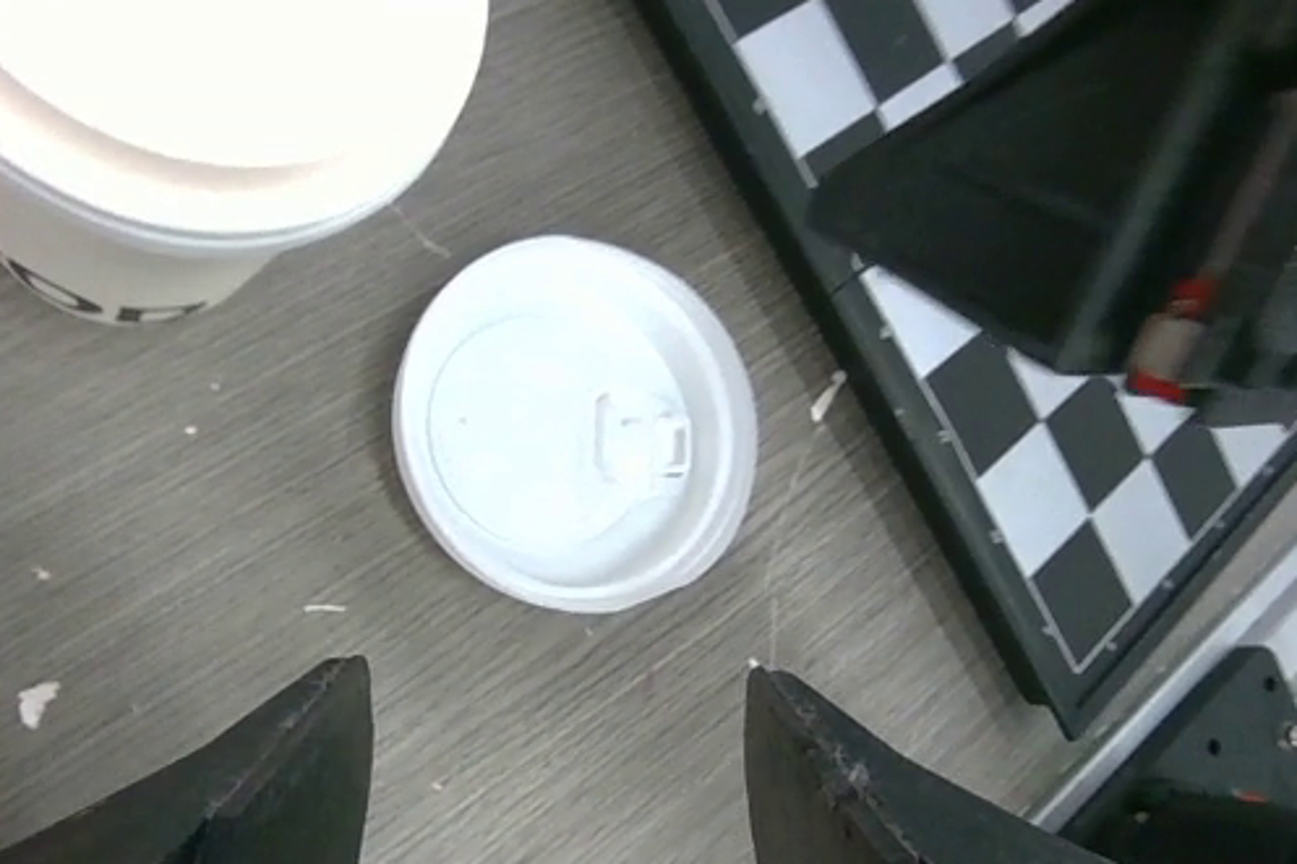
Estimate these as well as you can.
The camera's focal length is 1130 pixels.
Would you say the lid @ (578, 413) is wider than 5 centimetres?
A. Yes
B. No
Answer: A
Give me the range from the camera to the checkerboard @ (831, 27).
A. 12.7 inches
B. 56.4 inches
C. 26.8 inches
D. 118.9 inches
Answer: A
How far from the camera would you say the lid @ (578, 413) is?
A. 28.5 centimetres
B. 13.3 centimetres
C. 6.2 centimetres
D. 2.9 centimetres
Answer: A
